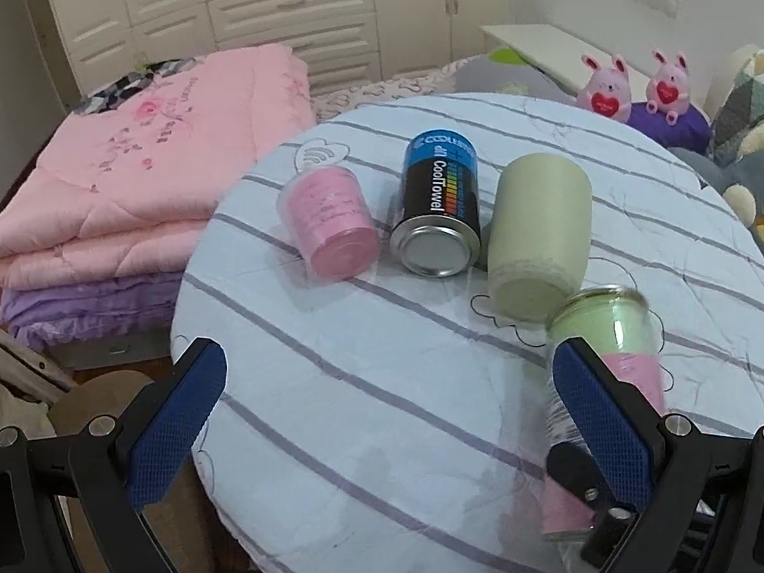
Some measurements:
How wide is the small pink cup located at (322,206) where the fingers would close on it? Roughly is fine. Spell it out.
Six centimetres
Distance from the small pink cup located at (322,206) to the striped cloth located at (372,446)? Roughly is fine. Spell it out.
Sixteen centimetres
What distance separates the small pink cup located at (322,206) from the camera? Roughly is fine. Spell it out.
Twenty-eight centimetres
